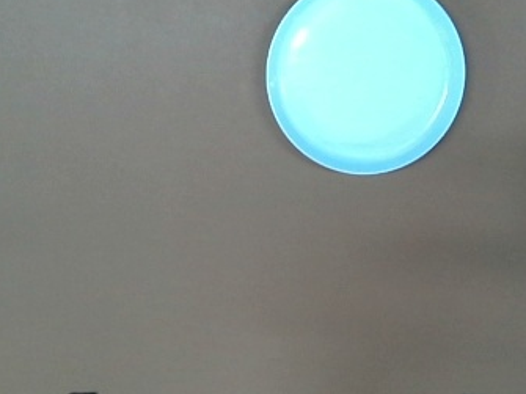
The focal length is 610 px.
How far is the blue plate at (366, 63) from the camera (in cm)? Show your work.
Actual size ≈ 18.5 cm
Edge pixels: (267, 73), (463, 73)
Size in the image = 463 - 267 = 196 px
Depth = focal length · actual size / size in the image = 610 · 18.5 / 196 = 57.6 cm
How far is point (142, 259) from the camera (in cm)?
64.0
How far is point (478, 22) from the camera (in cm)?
57.3
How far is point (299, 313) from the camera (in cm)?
64.3
